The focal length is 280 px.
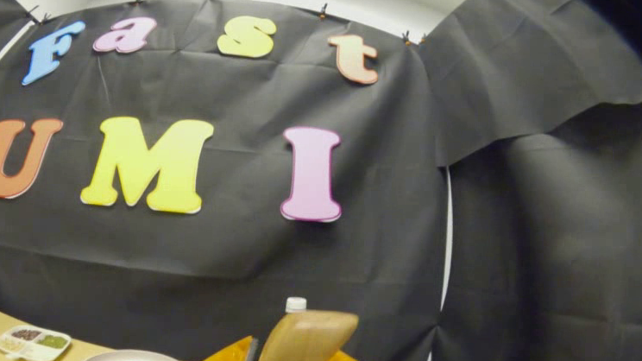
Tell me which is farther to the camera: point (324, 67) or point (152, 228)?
point (324, 67)

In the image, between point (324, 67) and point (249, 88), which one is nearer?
point (249, 88)

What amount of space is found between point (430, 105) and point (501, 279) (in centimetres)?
70.8

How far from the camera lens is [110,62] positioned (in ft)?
2.12

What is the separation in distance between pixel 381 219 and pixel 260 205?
347 mm

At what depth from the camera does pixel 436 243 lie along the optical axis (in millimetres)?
782

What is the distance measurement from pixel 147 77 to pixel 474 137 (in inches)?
39.44

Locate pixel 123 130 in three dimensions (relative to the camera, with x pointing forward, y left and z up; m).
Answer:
(0.635, 0.542, 0.191)

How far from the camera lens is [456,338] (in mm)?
603

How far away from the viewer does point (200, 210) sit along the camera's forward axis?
0.65 m

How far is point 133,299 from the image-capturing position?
507 millimetres

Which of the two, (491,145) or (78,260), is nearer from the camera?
(78,260)

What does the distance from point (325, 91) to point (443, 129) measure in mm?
417

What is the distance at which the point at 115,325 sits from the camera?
0.46 meters

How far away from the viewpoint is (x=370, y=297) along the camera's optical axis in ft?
2.28

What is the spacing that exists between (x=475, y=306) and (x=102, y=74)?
135.9 cm

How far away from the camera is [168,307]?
536mm

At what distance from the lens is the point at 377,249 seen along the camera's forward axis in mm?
749

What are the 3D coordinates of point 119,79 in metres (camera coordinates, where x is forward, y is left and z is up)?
(0.654, 0.602, 0.409)

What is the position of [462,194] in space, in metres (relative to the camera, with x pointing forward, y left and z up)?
(0.774, -0.437, -0.029)

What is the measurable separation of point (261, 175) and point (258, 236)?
18.3 cm
